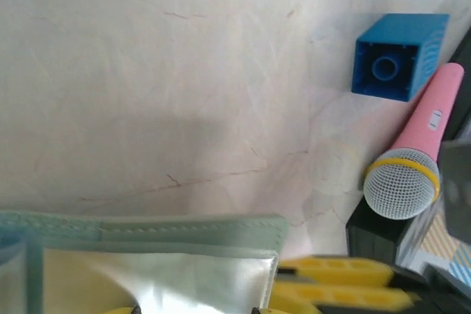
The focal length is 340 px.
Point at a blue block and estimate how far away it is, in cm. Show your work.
Pixel: (398, 49)
Edges: (391, 99), (405, 14)
Span in the image = √((405 - 391)² + (99 - 14)²) = 86 px
Actual span ≈ 4.7 cm
Distance from the camera = focal length × actual span / span in the image = 340 × 4.7 / 86 = 18.6 cm
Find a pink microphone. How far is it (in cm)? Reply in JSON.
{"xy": [401, 183], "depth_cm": 24.6}
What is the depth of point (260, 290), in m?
0.12
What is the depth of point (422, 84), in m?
0.18
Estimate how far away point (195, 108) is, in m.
0.11
